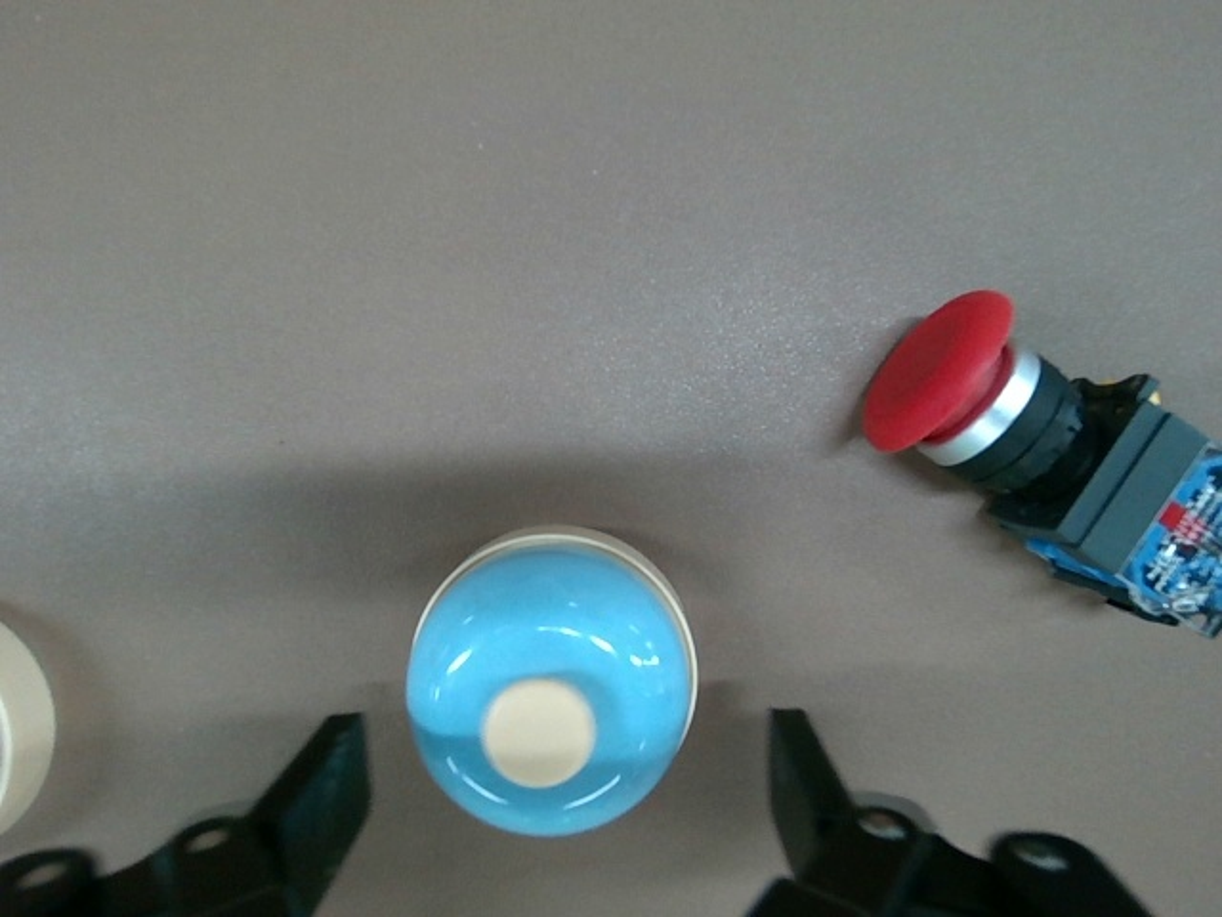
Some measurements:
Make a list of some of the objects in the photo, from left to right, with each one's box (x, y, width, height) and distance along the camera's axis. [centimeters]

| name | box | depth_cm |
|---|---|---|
| blue and white bowl | [407, 527, 290, 310] | 13.3 |
| white round object | [481, 678, 115, 111] | 13.3 |
| red emergency stop button | [865, 290, 149, 163] | 13.3 |

